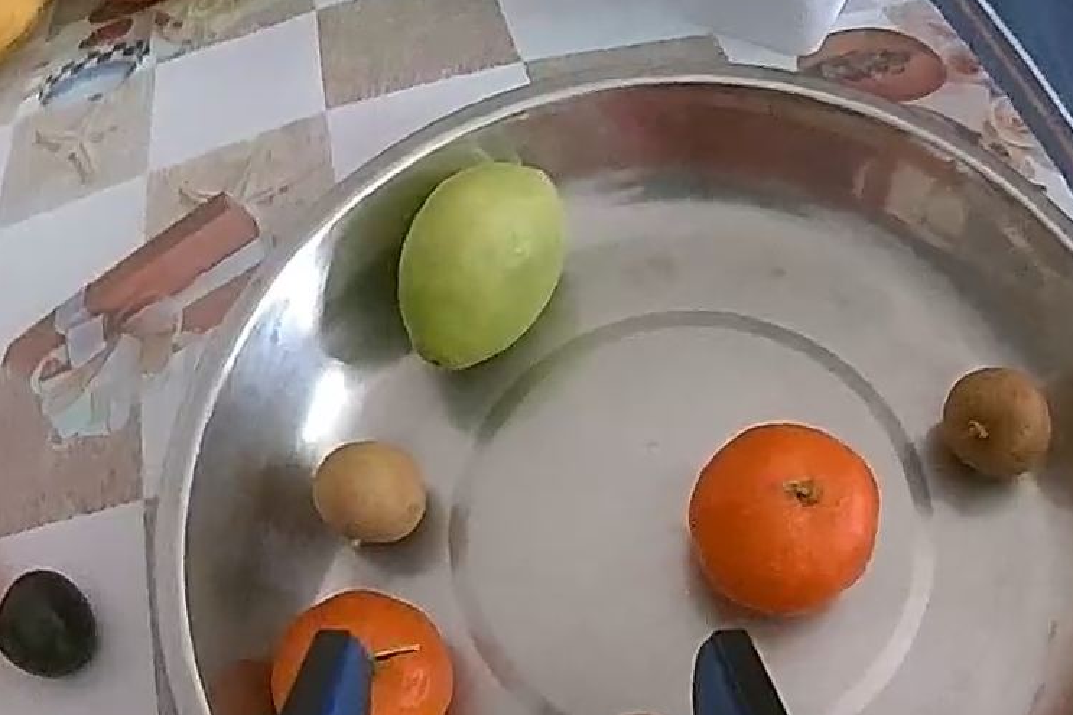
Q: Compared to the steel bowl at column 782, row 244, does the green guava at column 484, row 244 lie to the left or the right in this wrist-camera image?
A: left
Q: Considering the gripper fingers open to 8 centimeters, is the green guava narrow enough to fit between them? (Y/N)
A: Y
